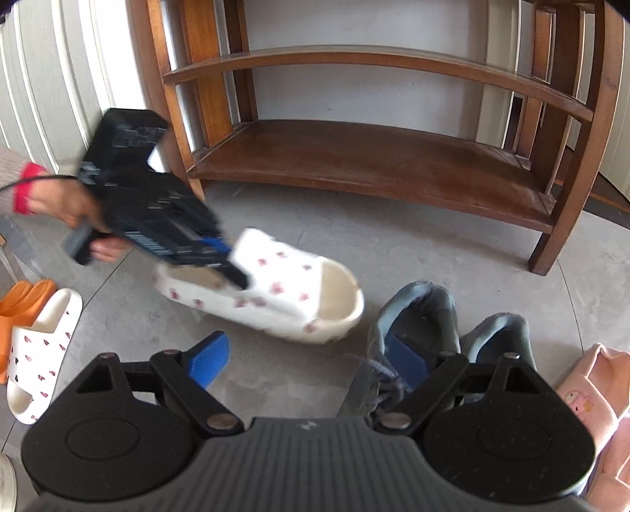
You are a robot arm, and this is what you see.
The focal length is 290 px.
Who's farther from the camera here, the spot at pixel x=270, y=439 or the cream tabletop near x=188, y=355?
not in this picture
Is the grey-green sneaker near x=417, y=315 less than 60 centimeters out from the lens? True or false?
true
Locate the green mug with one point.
can't see any green mug
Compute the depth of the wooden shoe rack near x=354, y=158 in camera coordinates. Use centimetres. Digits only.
47.4
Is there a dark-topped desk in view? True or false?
false
